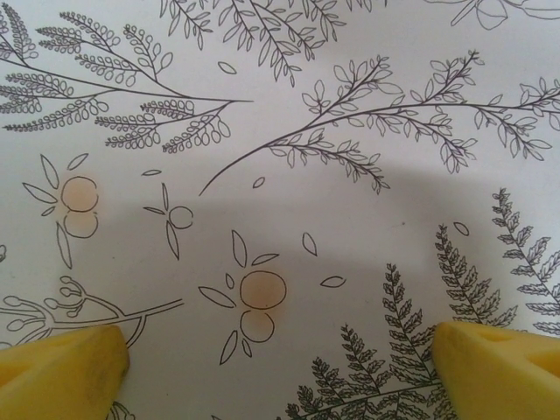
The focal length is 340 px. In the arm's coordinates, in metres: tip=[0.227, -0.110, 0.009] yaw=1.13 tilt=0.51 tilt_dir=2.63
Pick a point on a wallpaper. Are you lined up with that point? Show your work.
Wallpaper: at (271, 187)
Spot straight below the gripper: (289, 334)
Offset right in the image ≈ -0.004 m
Offset up in the image ≈ 0.041 m
Image right, in the arm's axes = (cos(yaw), sin(yaw)) = (cos(1.13), sin(1.13)) = (0.427, 0.904)
Image up, in the arm's axes = (-sin(yaw), cos(yaw)) = (-0.904, 0.427)
Move = offset right × image right + offset up × image up = -0.004 × (0.427, 0.904) + 0.041 × (-0.904, 0.427) = (-0.039, 0.014) m
Goal = tip + move = (0.227, -0.110) + (-0.039, 0.014) = (0.188, -0.096) m
Distance to move = √((-0.039)² + 0.014²) = 0.041 m
Lined up (within 0.02 m)? 0.041 ≥ 0.02, so no
